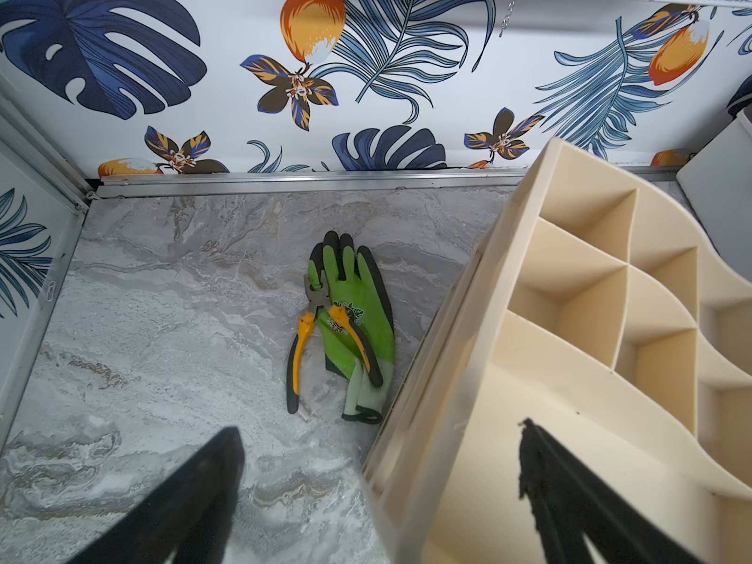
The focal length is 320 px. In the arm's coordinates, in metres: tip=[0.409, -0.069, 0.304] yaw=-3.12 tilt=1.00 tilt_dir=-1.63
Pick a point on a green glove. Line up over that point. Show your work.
Green glove: at (358, 292)
Spot straight below the gripper: (353, 458)
Gap right in the picture: about -0.002 m
Gap up in the picture: about 0.179 m
Picture right, in the arm's axes = (cos(yaw), sin(yaw)) = (cos(-3.12), sin(-3.12)) = (-1.000, -0.022)
Picture up, in the arm's axes = (-sin(yaw), cos(yaw)) = (0.022, -1.000)
Move = gap right * picture right + gap up * picture up = -0.002 * (-1.000, -0.022) + 0.179 * (0.022, -1.000) = (0.006, -0.179) m
New position = tip + move = (0.409, -0.069) + (0.006, -0.179) = (0.415, -0.248) m
Length of the move = sqrt(0.006^2 + (-0.179)^2) = 0.179 m
Lined up already (within 0.02 m)? 0.179 >= 0.02, so no
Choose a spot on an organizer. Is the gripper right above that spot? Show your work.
Organizer: at (599, 330)
Spot straight below the gripper: (353, 458)
Gap right in the picture: about 0.103 m
Gap up in the picture: about 0.045 m
Picture right, in the arm's axes = (cos(yaw), sin(yaw)) = (cos(-3.12), sin(-3.12)) = (-1.000, -0.022)
Picture up, in the arm's axes = (-sin(yaw), cos(yaw)) = (0.022, -1.000)
Move = gap right * picture right + gap up * picture up = 0.103 * (-1.000, -0.022) + 0.045 * (0.022, -1.000) = (-0.102, -0.047) m
New position = tip + move = (0.409, -0.069) + (-0.102, -0.047) = (0.307, -0.116) m
Length of the move = sqrt((-0.102)^2 + (-0.047)^2) = 0.112 m
Lined up (within 0.02 m)? 0.112 >= 0.02, so no
